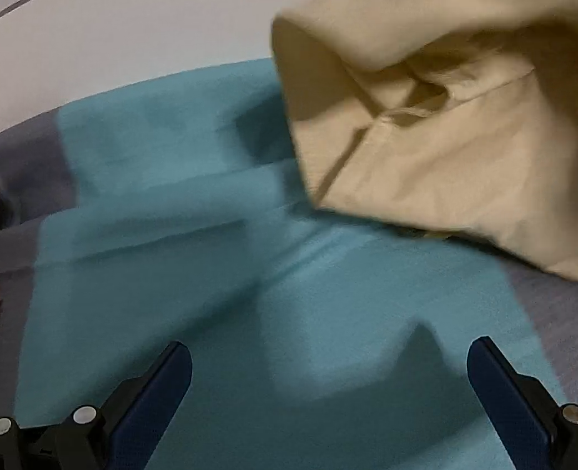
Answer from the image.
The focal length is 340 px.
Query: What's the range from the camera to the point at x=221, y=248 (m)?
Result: Roughly 0.180 m.
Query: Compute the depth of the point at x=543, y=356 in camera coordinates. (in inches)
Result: About 4.8 in.
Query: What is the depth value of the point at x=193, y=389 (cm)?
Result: It's 13.0 cm away.
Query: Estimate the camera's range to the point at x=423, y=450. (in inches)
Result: Looks like 4.2 in.
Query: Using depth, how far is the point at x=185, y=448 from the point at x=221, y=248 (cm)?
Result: Best guess: 10.2 cm.
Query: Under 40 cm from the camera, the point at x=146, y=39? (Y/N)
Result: Y
